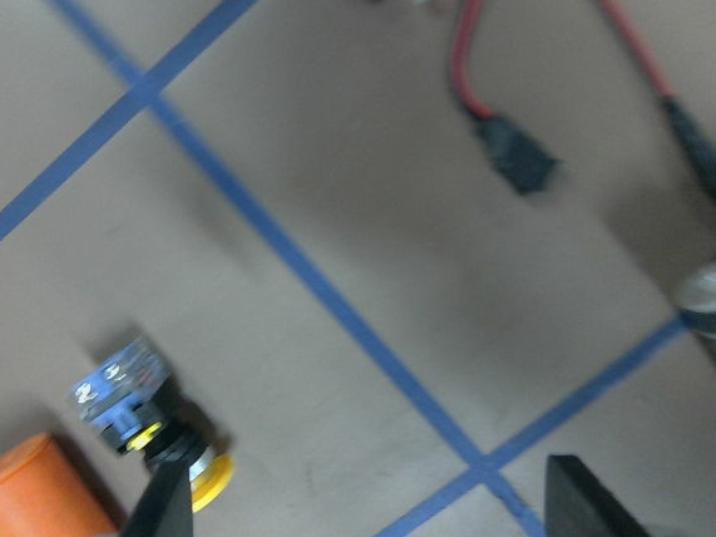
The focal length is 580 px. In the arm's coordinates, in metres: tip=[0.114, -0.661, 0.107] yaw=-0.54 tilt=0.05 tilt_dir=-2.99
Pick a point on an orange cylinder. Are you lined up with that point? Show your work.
Orange cylinder: pixel (29, 505)
Spot straight below the gripper: (355, 344)
Offset right in the image ≈ -0.144 m
Offset up in the image ≈ -0.059 m
Image right, in the arm's axes = (cos(yaw), sin(yaw)) = (cos(-0.54), sin(-0.54)) = (0.858, -0.514)
Image up, in the arm's axes = (-sin(yaw), cos(yaw)) = (0.514, 0.858)
Move = offset right × image right + offset up × image up = -0.144 × (0.858, -0.514) + (-0.059) × (0.514, 0.858) = (-0.154, 0.023) m
Target = tip + move = (0.114, -0.661) + (-0.154, 0.023) = (-0.040, -0.638) m
Length of the move = √((-0.154)² + 0.023²) = 0.156 m
Lined up (within 0.02 m)? 0.156 ≥ 0.02, so no
